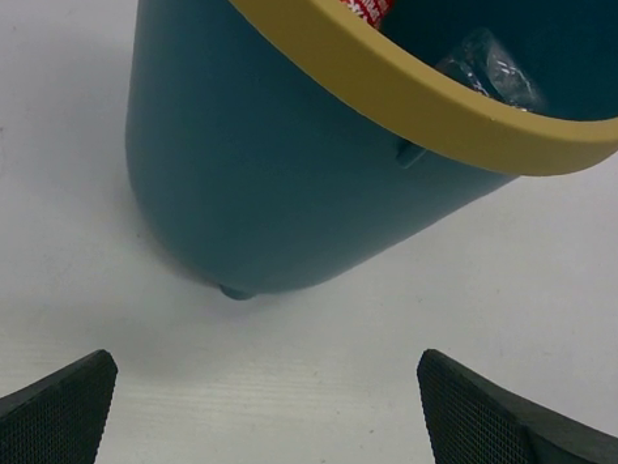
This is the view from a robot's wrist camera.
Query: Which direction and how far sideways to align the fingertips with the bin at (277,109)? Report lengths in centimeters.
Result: Right: 0.5 centimeters.
